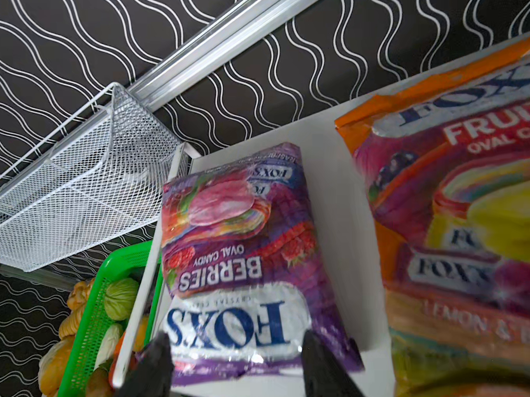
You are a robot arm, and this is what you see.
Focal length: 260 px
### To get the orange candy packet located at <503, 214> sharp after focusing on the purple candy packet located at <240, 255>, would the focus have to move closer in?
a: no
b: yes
b: yes

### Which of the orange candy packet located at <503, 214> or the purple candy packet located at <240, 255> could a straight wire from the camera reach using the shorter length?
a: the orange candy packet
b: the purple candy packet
a: the orange candy packet

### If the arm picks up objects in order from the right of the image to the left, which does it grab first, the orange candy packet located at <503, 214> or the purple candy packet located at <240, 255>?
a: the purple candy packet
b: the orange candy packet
b: the orange candy packet

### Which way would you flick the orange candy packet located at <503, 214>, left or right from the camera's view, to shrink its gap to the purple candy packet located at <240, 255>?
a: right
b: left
b: left

